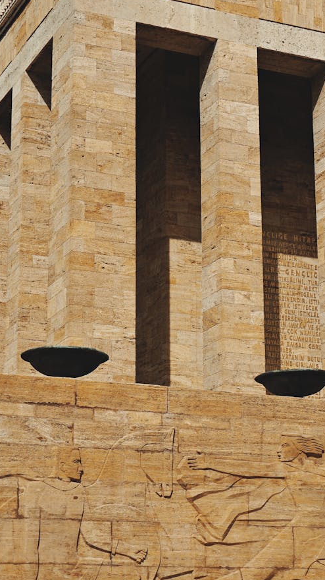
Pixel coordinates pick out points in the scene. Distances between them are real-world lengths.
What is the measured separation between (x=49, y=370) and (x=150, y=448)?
6.08 feet

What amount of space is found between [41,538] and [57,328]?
5910 millimetres

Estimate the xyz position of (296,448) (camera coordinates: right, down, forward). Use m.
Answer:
(1.72, 2.04, 16.14)

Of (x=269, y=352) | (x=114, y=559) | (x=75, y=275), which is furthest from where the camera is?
(x=269, y=352)

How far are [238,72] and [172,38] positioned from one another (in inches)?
52.6

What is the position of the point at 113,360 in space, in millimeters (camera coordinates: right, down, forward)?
(-762, 1095, 19518)

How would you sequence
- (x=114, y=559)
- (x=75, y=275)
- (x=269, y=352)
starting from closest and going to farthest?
1. (x=114, y=559)
2. (x=75, y=275)
3. (x=269, y=352)

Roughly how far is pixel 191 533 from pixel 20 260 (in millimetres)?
8559

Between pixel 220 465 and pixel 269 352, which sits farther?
pixel 269 352

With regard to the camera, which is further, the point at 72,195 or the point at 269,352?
the point at 269,352

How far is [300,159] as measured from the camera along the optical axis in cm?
2601

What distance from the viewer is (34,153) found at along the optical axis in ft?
76.0

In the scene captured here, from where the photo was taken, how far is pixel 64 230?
20273 millimetres

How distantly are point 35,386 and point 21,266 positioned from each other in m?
7.58

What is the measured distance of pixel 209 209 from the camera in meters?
21.5

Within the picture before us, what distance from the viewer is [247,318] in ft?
68.5

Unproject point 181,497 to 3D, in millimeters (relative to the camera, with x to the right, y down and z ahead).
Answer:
(230, 2540, 15402)

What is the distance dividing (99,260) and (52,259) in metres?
1.05

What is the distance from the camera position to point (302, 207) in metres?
25.6

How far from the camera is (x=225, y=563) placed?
15.4 metres

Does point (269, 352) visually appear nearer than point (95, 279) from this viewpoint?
No

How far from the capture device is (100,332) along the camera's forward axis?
774 inches

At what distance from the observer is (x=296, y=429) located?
1630 centimetres
